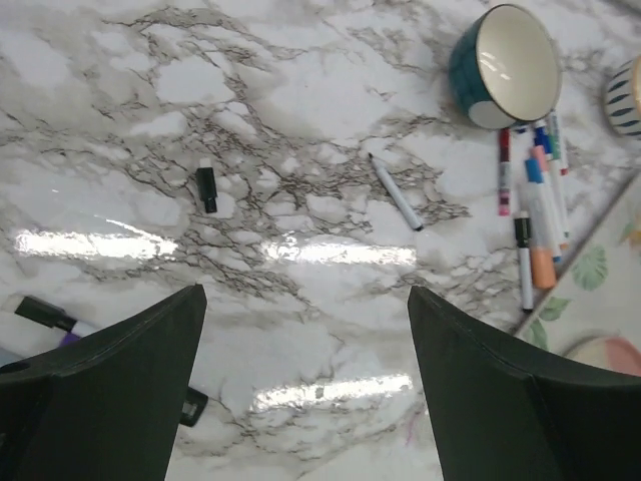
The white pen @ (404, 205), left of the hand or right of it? Right
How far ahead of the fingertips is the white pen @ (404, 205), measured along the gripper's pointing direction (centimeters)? 18.4 centimeters
